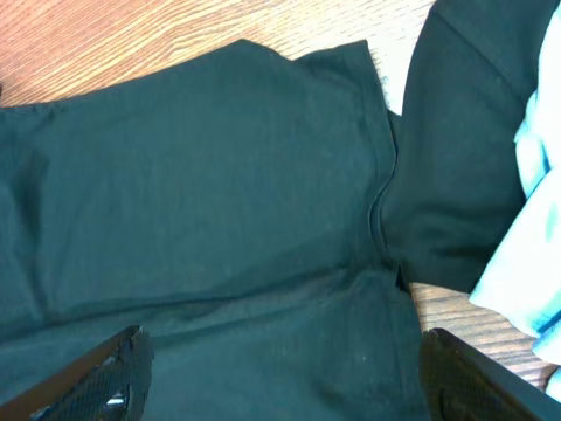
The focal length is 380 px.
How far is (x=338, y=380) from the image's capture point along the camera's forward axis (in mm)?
263

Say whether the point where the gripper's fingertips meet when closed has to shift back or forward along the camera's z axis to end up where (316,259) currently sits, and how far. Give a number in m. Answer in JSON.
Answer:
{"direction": "forward", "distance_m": 0.174}

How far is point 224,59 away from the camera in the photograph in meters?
0.29

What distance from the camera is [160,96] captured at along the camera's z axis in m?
0.31

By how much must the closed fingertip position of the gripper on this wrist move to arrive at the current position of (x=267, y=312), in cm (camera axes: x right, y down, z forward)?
(-1.1, 4.1, 18.7)

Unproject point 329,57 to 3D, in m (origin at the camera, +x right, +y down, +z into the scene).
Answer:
(0.034, -0.107, 0.263)

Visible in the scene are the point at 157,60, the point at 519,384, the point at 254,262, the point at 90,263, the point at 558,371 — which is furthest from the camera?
the point at 90,263

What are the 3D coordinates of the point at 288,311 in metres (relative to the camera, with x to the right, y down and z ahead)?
(0.006, 0.073, 0.276)

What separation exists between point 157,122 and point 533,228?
27.8cm

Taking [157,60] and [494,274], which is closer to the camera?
[494,274]

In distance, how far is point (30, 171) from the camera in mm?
359

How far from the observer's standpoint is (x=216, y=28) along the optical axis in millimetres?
294

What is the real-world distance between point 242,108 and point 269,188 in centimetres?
6.5

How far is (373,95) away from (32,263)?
13.60 inches

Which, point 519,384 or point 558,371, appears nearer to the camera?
point 519,384

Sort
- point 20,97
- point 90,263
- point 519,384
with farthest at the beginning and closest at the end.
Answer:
point 20,97, point 90,263, point 519,384

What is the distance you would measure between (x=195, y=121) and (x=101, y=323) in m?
0.20

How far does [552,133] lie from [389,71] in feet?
0.34

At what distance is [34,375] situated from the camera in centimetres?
35.9

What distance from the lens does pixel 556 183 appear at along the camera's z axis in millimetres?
197

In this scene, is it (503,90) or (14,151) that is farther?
(14,151)

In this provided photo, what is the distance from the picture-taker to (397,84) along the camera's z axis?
248 mm

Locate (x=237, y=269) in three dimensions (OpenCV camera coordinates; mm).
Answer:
(-32, 45, 290)

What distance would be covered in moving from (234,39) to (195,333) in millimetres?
232

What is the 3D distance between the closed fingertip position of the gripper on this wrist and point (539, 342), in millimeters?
177

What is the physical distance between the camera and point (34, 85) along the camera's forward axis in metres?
0.36

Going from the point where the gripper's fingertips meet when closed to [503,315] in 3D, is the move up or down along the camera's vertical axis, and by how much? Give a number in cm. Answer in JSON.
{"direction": "down", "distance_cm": 2.7}
